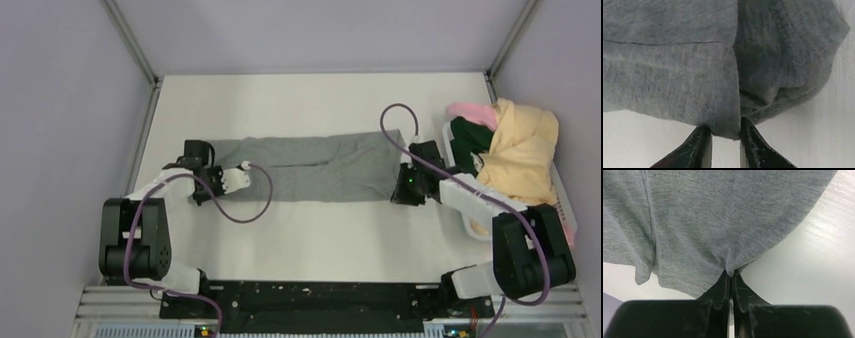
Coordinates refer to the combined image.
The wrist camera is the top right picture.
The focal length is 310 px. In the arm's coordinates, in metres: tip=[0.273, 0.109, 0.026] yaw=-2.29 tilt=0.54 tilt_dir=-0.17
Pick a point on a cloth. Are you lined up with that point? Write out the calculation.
Cloth: at (624, 10)
Where the gripper would land: (726, 125)
Gap right in the picture ≈ -0.048 m
Gap up in the picture ≈ 0.053 m
Picture right, in the arm's axes = (cos(yaw), sin(yaw)) = (cos(-2.29), sin(-2.29)) = (-0.659, -0.752)
Picture up, in the arm's axes = (-sin(yaw), cos(yaw)) = (0.752, -0.659)
Move = gap right × picture right + gap up × picture up = -0.048 × (-0.659, -0.752) + 0.053 × (0.752, -0.659) = (0.071, 0.001) m
Goal = tip + move = (0.273, 0.109) + (0.071, 0.001) = (0.344, 0.110) m
Distance to move = √(0.071² + 0.001²) = 0.071 m
Lined up (within 0.02 m)? 0.071 ≥ 0.02, so no
